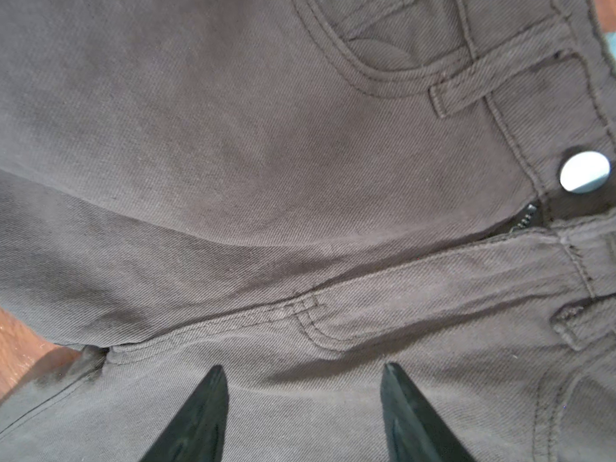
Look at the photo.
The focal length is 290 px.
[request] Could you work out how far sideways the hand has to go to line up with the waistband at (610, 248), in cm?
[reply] I'd say 12.7 centimetres right.
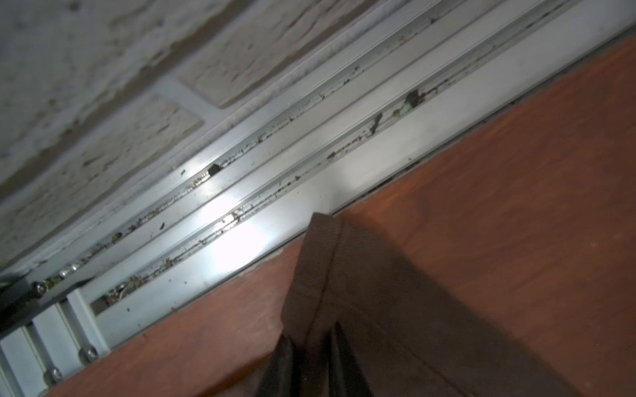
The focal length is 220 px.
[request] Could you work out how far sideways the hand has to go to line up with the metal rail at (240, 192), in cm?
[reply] I'd say 4.3 centimetres left.
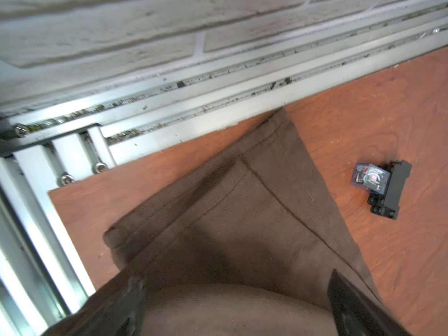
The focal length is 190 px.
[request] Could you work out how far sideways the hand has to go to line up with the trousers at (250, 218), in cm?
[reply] I'd say 1.2 centimetres right.
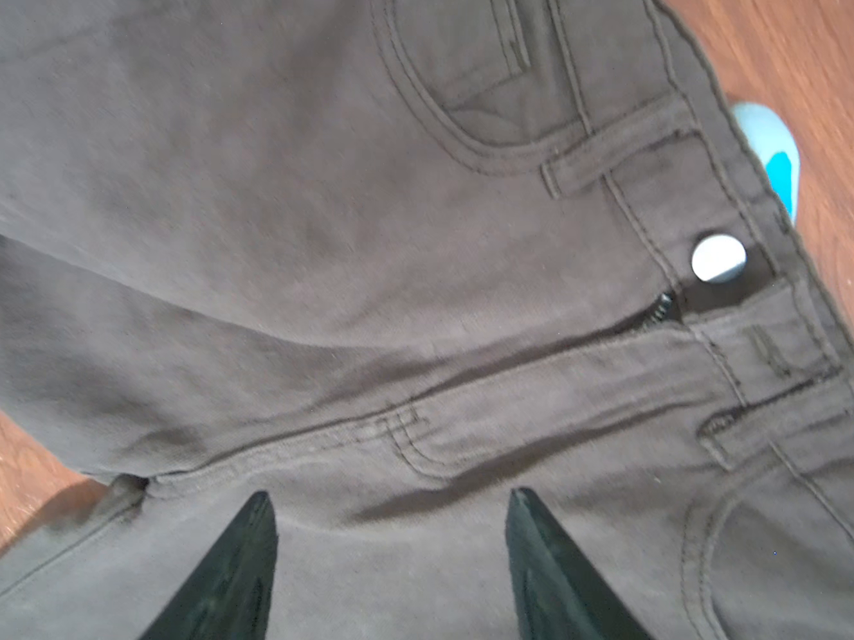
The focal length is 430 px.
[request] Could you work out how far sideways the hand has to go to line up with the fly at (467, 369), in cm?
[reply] I'd say 2.8 centimetres right.
